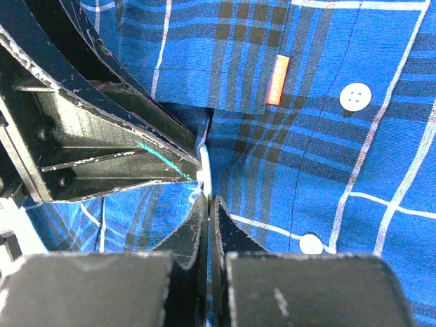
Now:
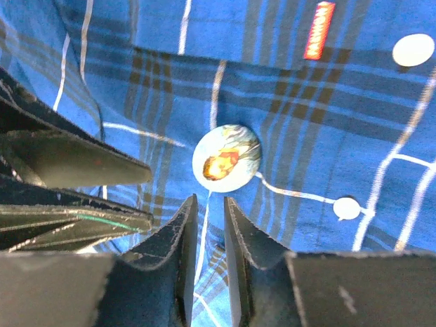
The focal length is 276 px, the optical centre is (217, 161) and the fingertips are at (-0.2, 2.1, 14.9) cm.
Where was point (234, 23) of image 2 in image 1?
[200, 71]
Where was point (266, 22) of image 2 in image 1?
[230, 70]
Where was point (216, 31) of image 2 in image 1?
[183, 78]
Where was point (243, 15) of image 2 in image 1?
[208, 64]
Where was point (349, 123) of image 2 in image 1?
[301, 162]
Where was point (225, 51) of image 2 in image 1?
[191, 97]
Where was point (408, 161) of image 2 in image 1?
[366, 199]
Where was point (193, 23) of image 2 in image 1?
[163, 72]
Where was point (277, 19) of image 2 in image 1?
[240, 68]
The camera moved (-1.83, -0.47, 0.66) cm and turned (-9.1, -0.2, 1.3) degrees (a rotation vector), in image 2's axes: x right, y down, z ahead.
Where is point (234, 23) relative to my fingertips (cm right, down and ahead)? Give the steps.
Same point in image 1: (200, 71)
Lens distortion: small
Corrected for the turn = (200, 71) rotated by (9.1, 0.2, -1.3) degrees = (197, 20)
Parallax in x = 197 - 234 = -37 px
Pixels from centre = 197 - 217 = -20 px
Depth = (focal length × move right - pixels from centre × move ahead) / parallax = (276 × (-1.83) - (-20) × 0.66) / (-37) = (-505.08 - (-13.2)) / (-37) = -491.88 / (-37) = 13.3 cm
Right of the camera = (x - centre x) × depth / focal length = (234 - 217) × 13.3 / 276 = 0.8 cm
Down from the camera = (y - centre y) × depth / focal length = (23 - 161) × 13.3 / 276 = -6.7 cm
From the fingertips = (right, down, depth) - fingertips = (0.8, -6.7, 13.3) - (-0.2, 2.1, 14.9) = (1.0, -8.8, -1.6) cm
Between the fingers? no
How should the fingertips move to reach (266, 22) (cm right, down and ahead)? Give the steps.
Same point in image 1: (230, 70)
Lens distortion: small
Corrected for the turn = (230, 70) rotated by (9.1, 0.2, -1.3) degrees = (229, 18)
Parallax in x = 229 - 266 = -37 px
Pixels from centre = 229 - 217 = 12 px
Depth = (focal length × move right - pixels from centre × move ahead) / parallax = (276 × (-1.83) - 12 × 0.66) / (-37) = (-505.08 - 7.92) / (-37) = -513 / (-37) = 13.9 cm
Right of the camera = (x - centre x) × depth / focal length = (266 - 217) × 13.9 / 276 = 2.5 cm
Down from the camera = (y - centre y) × depth / focal length = (22 - 161) × 13.9 / 276 = -7.0 cm
From the fingertips = (right, down, depth) - fingertips = (2.5, -7.0, 13.9) - (-0.2, 2.1, 14.9) = (2.7, -9.1, -1.0) cm
Between the fingers? no
